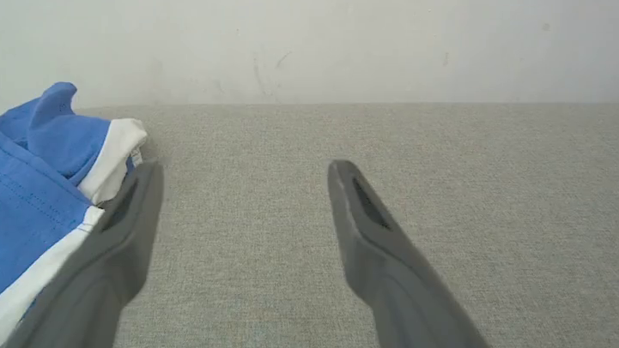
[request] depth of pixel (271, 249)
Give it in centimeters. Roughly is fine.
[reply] Approximately 28 cm
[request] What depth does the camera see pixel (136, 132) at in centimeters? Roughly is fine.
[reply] Approximately 31 cm
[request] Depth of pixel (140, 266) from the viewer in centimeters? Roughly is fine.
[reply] Approximately 8 cm
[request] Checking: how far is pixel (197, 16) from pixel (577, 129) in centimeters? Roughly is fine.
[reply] Approximately 45 cm
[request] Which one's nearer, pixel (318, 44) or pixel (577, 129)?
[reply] Pixel (577, 129)
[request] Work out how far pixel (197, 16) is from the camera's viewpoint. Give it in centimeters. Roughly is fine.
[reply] Approximately 53 cm
